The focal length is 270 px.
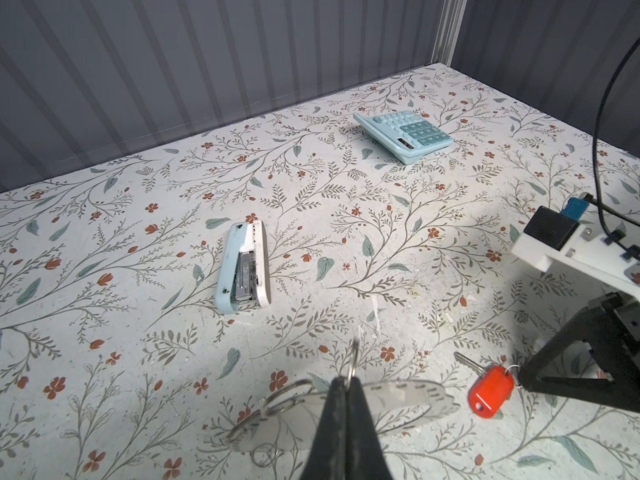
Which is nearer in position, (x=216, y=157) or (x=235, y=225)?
(x=235, y=225)

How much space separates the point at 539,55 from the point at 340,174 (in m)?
0.511

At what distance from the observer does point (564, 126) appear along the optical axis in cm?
47.6

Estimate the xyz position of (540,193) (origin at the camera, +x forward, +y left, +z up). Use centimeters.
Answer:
(37.3, -32.9, 6.5)

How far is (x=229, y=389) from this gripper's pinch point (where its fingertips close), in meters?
0.195

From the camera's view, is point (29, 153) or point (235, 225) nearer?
point (235, 225)

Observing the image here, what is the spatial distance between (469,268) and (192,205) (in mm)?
376

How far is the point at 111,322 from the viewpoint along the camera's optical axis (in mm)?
300

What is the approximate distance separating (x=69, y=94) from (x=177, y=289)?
1.128ft

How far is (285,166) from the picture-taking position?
1.456 feet

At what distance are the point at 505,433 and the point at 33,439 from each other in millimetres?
387

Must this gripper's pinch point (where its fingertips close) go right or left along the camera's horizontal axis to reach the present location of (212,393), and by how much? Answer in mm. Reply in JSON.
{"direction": "left", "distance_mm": 102}

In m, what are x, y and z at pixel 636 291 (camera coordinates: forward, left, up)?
(0.162, -0.214, -0.032)

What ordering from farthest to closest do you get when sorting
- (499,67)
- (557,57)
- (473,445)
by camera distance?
(499,67) → (557,57) → (473,445)

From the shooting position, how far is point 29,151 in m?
0.449

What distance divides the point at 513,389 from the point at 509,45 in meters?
0.677

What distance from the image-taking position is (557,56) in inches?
19.60

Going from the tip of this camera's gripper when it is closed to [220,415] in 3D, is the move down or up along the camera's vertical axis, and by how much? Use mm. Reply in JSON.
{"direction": "down", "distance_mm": 89}

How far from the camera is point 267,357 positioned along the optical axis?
26.4 cm

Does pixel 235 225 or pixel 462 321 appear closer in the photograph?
pixel 462 321

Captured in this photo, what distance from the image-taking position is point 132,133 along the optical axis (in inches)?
19.66

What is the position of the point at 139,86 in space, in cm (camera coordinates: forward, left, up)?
(46.2, 28.6, 23.1)

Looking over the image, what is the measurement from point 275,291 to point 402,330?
0.141m

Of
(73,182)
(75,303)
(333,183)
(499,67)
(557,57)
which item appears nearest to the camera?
(75,303)

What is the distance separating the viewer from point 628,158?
41.0 cm

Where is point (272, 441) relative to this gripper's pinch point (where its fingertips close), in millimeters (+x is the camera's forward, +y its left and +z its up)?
(124, 45, -98)

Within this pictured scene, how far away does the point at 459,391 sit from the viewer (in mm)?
232
